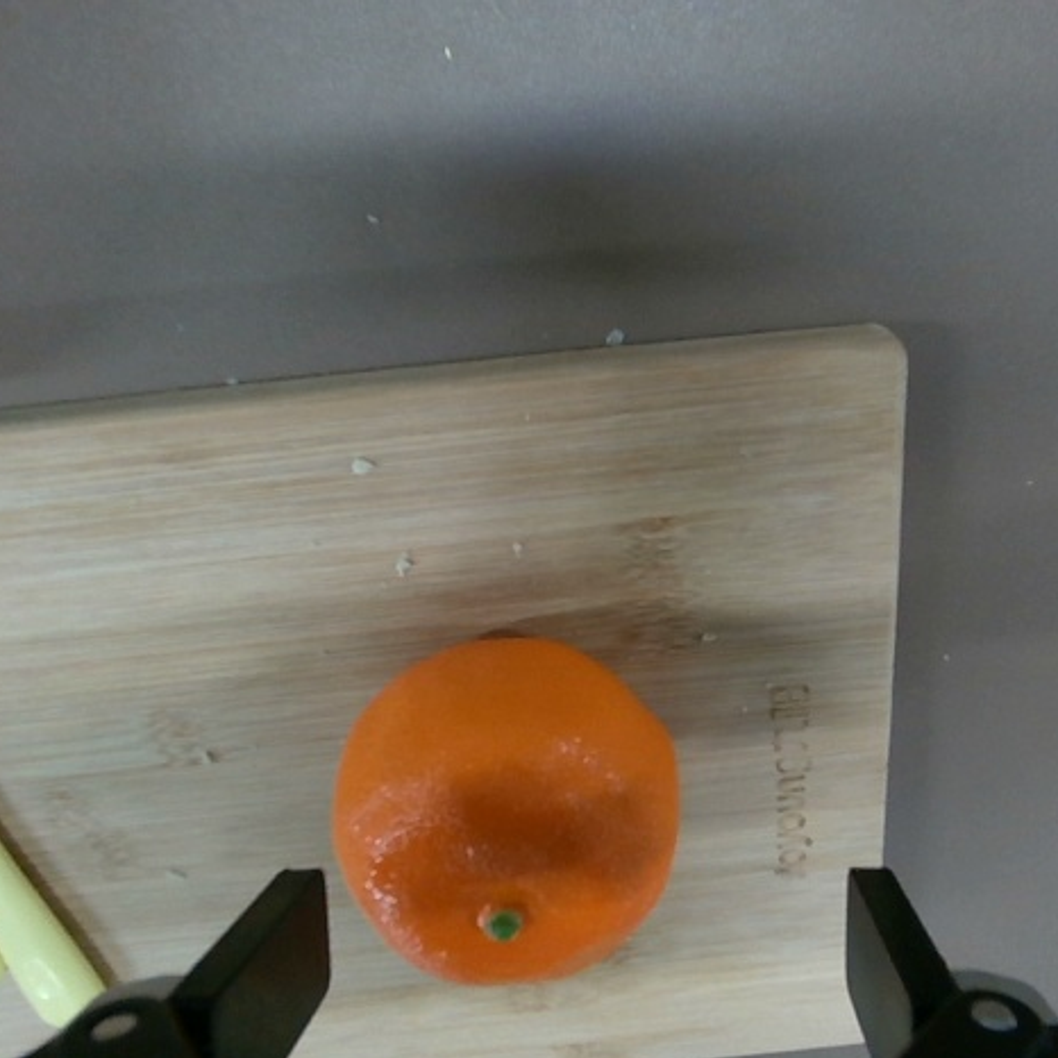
<question>Before I pick it up, is the orange at column 507, row 843 wider than 4.1 centimeters?
Options: No | Yes</question>
<answer>Yes</answer>
<question>What's the range from the camera to the orange at column 507, row 843?
Options: 16.6 centimeters | 9.0 centimeters</question>
<answer>16.6 centimeters</answer>
